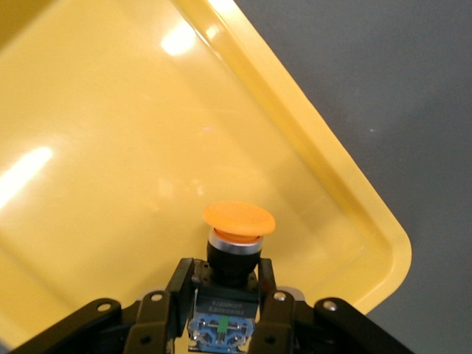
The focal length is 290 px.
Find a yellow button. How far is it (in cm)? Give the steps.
Position in the image: (233, 217)
Edge pixels: (204, 215), (274, 222)
Size in the image = sqrt((274 - 204)^2 + (222 - 215)^2) = 70 px
Actual size ≈ 3.7 cm
Depth = focal length * actual size / size in the image = 290 * 3.7 / 70 = 15.3 cm
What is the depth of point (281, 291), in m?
0.121
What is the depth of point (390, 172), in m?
0.231
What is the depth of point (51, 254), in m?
0.216
